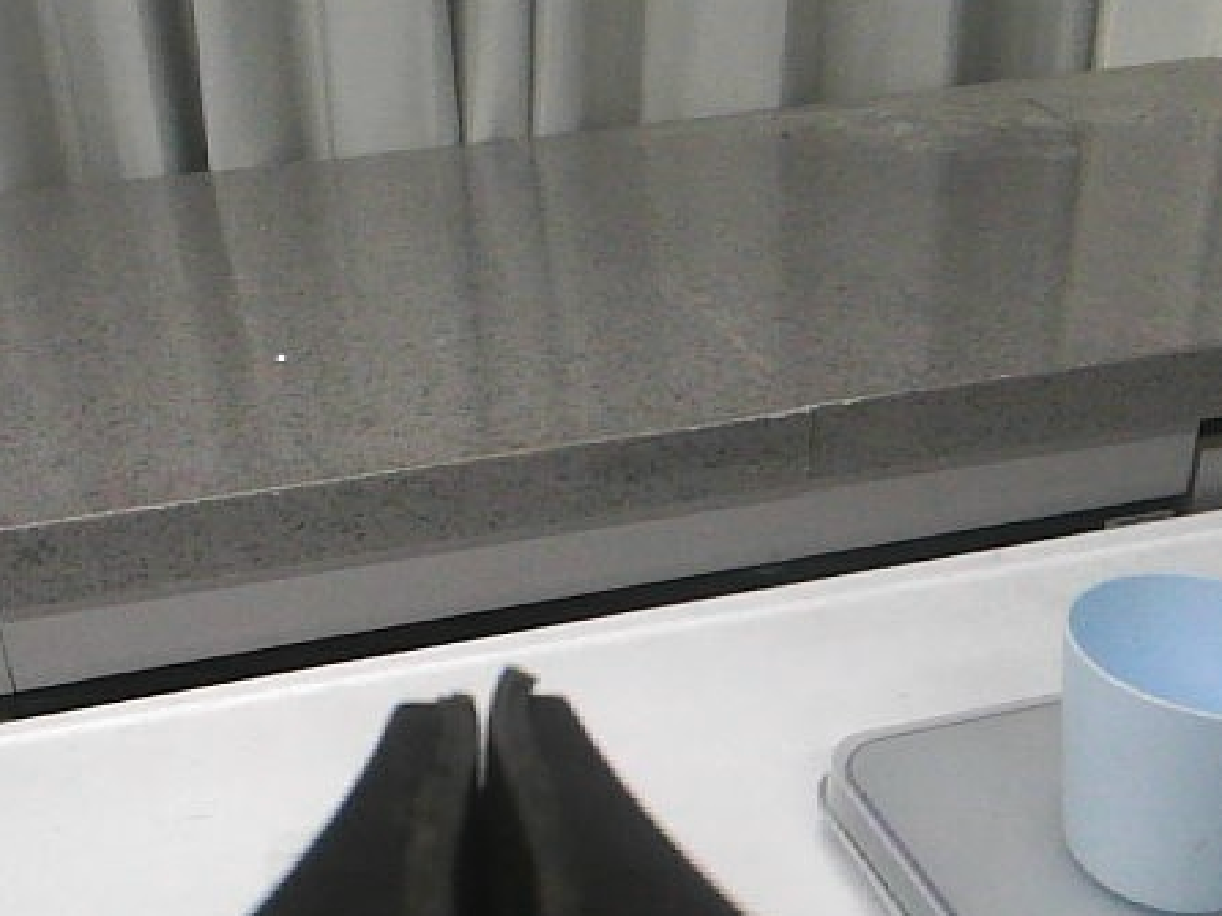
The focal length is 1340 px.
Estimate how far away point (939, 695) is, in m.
0.574
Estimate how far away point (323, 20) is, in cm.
109.7
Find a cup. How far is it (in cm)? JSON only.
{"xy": [1152, 766], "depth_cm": 38.2}
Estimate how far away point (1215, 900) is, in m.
0.404
